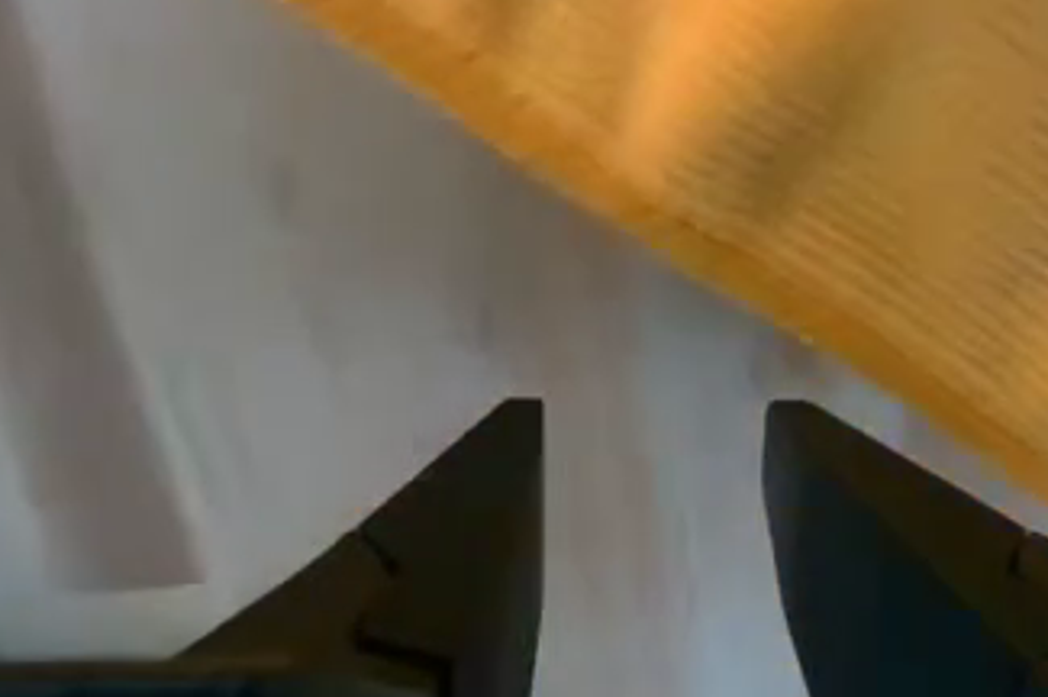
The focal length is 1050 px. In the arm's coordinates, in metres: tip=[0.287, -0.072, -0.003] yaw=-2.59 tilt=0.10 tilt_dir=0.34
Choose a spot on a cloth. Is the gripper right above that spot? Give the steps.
Cloth: pixel (1023, 1)
Going straight down, the gripper lands at: (673, 418)
Offset right in the image ≈ 0.032 m
Offset up in the image ≈ 0.045 m
Image right, in the arm's axes = (cos(yaw), sin(yaw)) = (cos(-2.59), sin(-2.59)) = (-0.852, -0.524)
Image up, in the arm's axes = (-sin(yaw), cos(yaw)) = (0.524, -0.852)
Move = offset right × image right + offset up × image up = 0.032 × (-0.852, -0.524) + 0.045 × (0.524, -0.852) = (-0.004, -0.055) m
New position = tip + move = (0.287, -0.072) + (-0.004, -0.055) = (0.283, -0.127) m
Length of the move = √((-0.004)² + (-0.055)²) = 0.055 m
Lined up (within 0.02 m)? 0.055 ≥ 0.02, so no
